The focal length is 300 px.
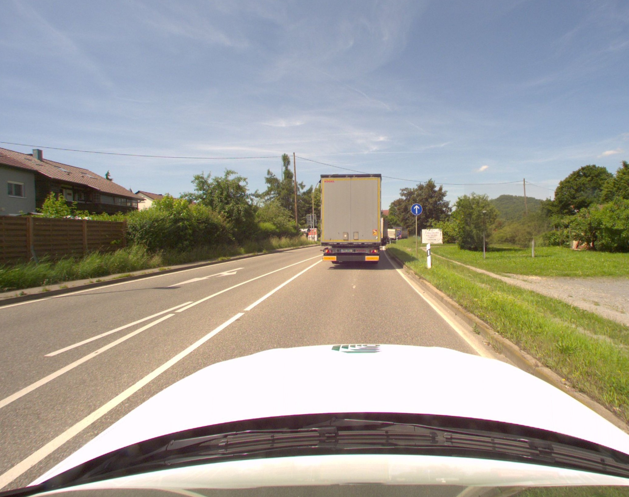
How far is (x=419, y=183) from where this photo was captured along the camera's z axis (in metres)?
40.7

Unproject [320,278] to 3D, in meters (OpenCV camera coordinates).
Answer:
(0.25, 1.00, 10.23)

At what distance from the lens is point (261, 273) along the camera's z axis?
39.4ft

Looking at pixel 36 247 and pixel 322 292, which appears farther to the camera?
pixel 36 247

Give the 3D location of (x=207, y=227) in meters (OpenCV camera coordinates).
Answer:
(-6.14, -1.25, 18.45)

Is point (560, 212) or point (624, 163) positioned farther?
point (560, 212)

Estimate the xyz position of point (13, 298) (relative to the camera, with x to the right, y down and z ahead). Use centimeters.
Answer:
(-684, 110, 788)

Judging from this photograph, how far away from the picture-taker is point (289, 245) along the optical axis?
1248 inches

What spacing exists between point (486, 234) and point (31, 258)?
19.9 m

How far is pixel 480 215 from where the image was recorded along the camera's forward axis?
54.5 feet

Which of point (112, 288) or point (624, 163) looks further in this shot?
point (624, 163)

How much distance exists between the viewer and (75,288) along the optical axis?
9229 millimetres

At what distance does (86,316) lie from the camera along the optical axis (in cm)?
635

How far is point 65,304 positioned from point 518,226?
19910 mm

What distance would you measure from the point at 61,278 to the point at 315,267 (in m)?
8.49

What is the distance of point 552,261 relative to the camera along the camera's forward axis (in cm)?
1384

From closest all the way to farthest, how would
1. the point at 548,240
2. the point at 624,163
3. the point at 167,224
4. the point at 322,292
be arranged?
the point at 322,292 < the point at 167,224 < the point at 548,240 < the point at 624,163

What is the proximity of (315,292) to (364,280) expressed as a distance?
2.31m

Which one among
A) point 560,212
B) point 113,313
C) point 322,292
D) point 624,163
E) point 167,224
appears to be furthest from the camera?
point 560,212

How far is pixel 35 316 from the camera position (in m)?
6.54

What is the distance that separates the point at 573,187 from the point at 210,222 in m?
61.4

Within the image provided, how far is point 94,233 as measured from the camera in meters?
12.7

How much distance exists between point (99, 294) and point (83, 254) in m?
4.78
